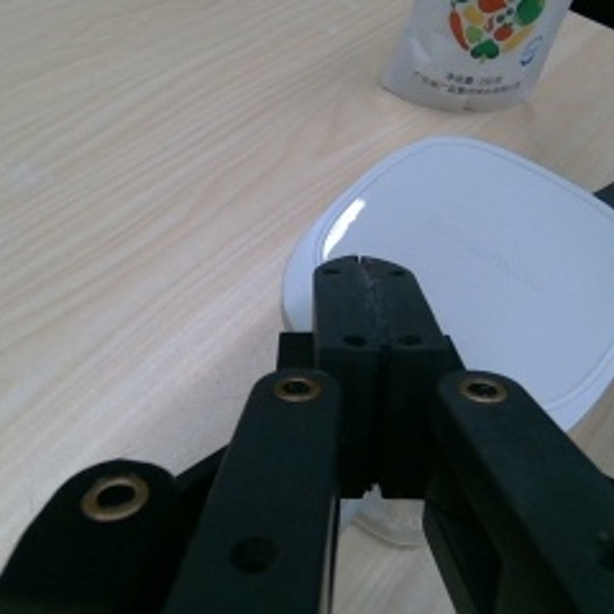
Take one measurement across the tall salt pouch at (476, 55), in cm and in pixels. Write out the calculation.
Actual span ≈ 9.1 cm
Edges: (395, 55), (546, 55)
Span in the image = 546 - 395 = 151 px
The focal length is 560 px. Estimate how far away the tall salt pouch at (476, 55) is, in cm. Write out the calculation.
Depth = focal length * actual span / span in the image = 560 * 9.1 / 151 = 33.7 cm
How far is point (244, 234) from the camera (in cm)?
28.1
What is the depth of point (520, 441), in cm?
6.5
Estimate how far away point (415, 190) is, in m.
0.13
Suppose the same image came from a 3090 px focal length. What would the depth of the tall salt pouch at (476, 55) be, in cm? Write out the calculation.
Depth = focal length * actual span / span in the image = 3090 * 9.1 / 151 = 186.2 cm
